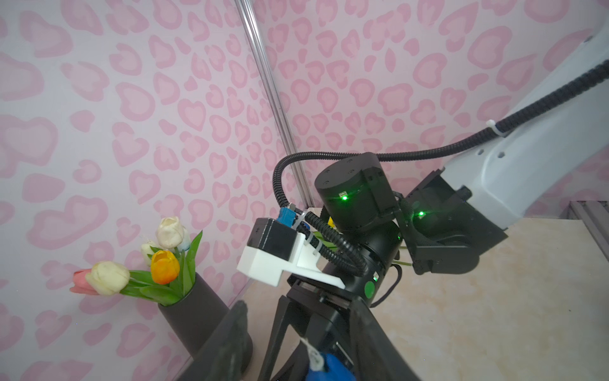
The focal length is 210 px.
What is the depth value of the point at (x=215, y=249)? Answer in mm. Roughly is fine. 573 mm
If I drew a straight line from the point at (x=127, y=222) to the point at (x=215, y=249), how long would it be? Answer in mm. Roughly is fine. 209 mm
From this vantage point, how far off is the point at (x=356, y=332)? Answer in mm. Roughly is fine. 84 mm
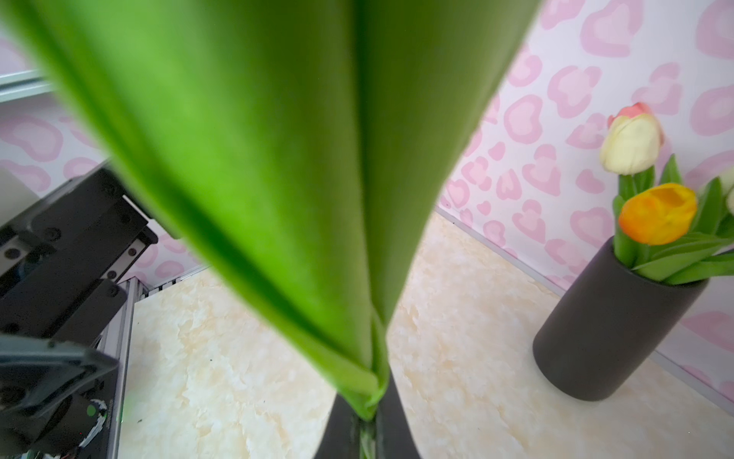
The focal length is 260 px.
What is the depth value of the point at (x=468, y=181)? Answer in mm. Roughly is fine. 583 mm
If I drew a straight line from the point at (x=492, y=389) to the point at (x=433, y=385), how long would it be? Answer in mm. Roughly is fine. 82 mm
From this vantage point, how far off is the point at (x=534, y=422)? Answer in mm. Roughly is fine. 335 mm
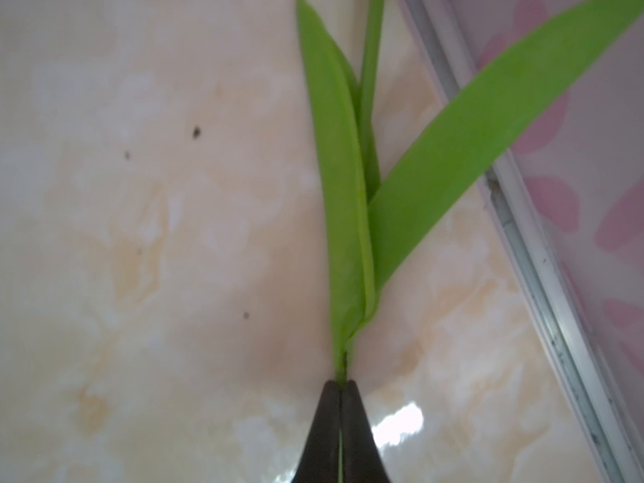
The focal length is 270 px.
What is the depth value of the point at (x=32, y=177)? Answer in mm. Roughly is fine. 90 mm
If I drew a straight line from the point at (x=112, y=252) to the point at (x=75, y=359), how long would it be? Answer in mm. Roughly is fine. 36 mm
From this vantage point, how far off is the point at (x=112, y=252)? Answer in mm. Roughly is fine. 92 mm
